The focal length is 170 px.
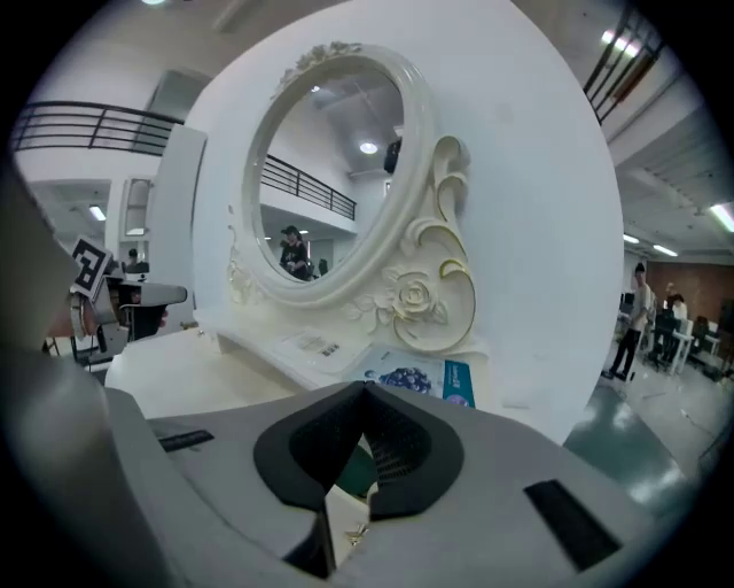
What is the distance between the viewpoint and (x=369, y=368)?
21.6 centimetres

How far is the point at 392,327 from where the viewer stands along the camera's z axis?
10.33 inches

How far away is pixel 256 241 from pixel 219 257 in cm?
26.3

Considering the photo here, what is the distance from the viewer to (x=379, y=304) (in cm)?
26.7

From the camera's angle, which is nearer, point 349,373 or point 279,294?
point 349,373

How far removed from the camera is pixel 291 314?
1.176 feet

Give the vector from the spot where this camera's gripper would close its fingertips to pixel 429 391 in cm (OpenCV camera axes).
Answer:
(7.6, 5.6, 6.6)

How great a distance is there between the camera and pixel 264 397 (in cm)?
25.1

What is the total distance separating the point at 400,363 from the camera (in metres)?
0.229

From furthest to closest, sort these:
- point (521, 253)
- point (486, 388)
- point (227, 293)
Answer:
point (227, 293) → point (521, 253) → point (486, 388)

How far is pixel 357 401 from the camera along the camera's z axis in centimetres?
9.3

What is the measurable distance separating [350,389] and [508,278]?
253mm

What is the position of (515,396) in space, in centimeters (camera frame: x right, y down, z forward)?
(25.7, 18.0, 21.9)

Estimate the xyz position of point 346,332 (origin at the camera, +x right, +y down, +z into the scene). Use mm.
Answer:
(-37, 69, 301)

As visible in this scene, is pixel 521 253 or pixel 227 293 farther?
pixel 227 293

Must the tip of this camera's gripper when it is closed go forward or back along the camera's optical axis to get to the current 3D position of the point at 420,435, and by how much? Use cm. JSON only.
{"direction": "back", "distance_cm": 5.0}

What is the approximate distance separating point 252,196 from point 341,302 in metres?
0.430

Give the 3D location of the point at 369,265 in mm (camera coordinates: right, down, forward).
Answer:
(3, -41, 254)

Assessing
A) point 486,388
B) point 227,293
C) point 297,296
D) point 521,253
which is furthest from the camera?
point 227,293

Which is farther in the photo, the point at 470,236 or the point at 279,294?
the point at 279,294

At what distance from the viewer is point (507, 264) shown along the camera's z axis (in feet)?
0.675

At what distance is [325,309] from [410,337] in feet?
0.523

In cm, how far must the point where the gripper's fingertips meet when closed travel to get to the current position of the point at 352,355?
14.5

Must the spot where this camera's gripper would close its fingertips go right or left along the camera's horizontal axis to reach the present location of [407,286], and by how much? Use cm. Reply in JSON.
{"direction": "right", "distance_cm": 6.0}

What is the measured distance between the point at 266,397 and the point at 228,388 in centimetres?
8.7

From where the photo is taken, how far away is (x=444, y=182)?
0.195 m

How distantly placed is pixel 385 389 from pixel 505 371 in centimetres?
25.9
